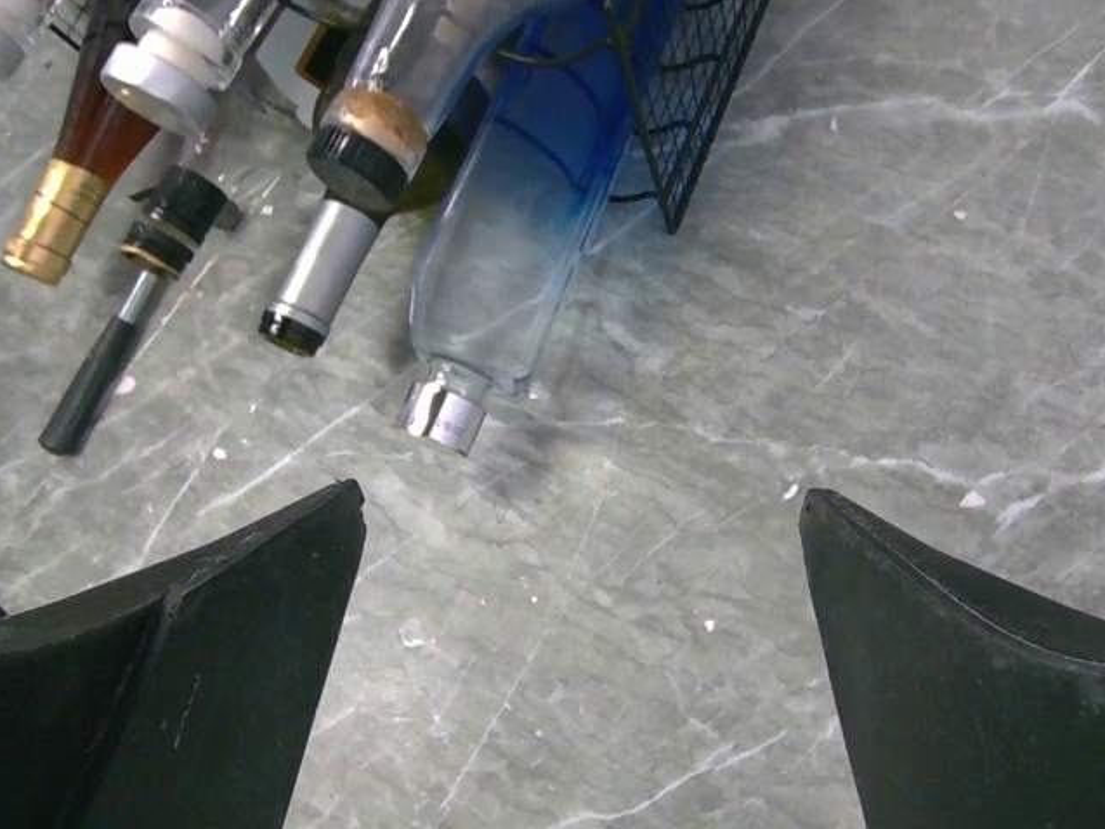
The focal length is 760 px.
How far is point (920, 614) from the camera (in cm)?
9.1
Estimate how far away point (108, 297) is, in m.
0.44
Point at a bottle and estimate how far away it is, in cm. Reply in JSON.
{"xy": [104, 134], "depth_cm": 40.4}
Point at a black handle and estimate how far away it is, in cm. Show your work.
Pixel: (85, 399)
Edge pixels: (55, 452), (128, 322)
Span in pixels = sqrt((128 - 55)^2 + (452 - 322)^2) = 149 px
Real span: about 8.0 cm
Distance = focal length * real span / span in pixels = 760 * 8.0 / 149 = 40.8 cm
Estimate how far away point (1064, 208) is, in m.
0.34
